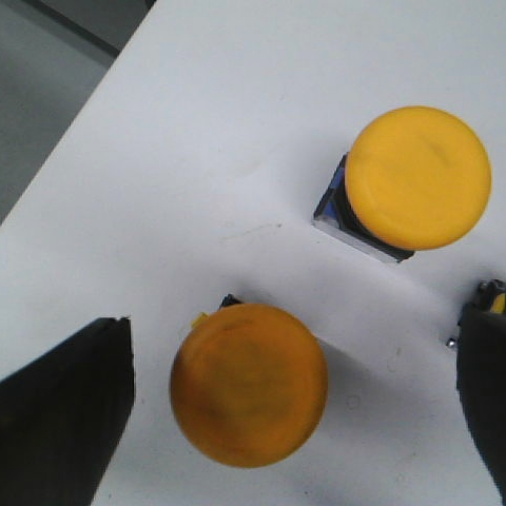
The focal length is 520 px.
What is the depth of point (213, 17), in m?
0.213
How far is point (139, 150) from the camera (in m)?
0.204
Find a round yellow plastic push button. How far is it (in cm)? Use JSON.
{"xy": [416, 166], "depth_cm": 13.5}
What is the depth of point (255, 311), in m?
0.129
